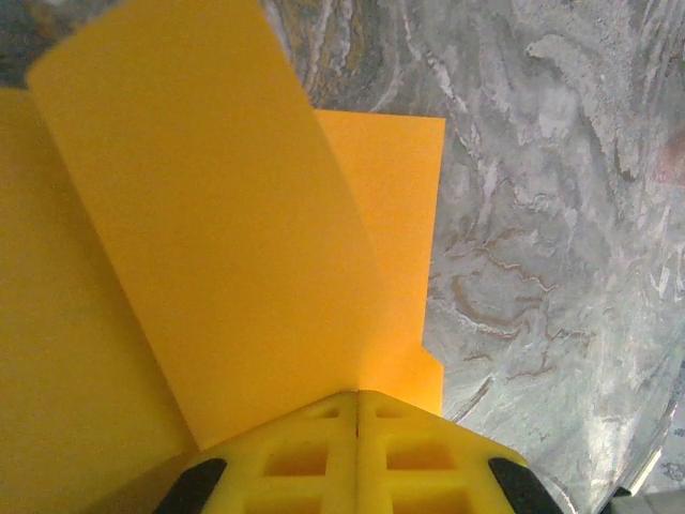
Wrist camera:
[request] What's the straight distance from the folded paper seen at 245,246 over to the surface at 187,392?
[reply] 2.4 cm
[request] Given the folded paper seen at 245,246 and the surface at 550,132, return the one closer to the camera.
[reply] the folded paper seen at 245,246
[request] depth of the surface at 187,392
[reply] 6.4 cm
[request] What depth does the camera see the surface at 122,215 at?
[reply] 5.2 cm
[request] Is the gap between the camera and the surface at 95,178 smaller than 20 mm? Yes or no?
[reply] no
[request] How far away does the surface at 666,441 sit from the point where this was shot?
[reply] 56.3 cm
